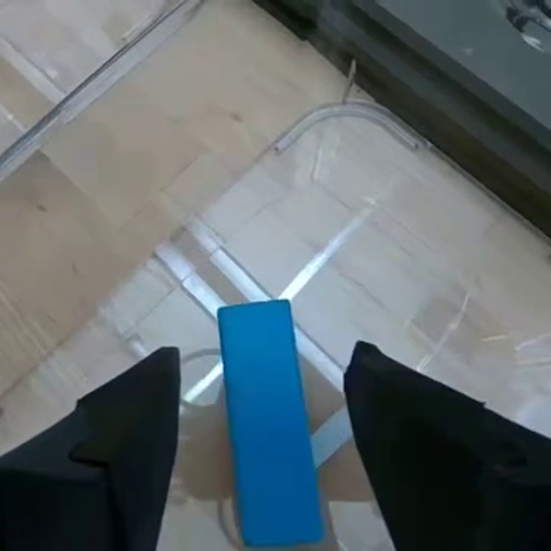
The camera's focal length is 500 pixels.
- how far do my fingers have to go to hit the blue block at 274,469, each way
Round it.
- right 0.00 m, down 0.05 m, forward 0.02 m
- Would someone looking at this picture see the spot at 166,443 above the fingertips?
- no
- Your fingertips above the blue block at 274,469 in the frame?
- yes
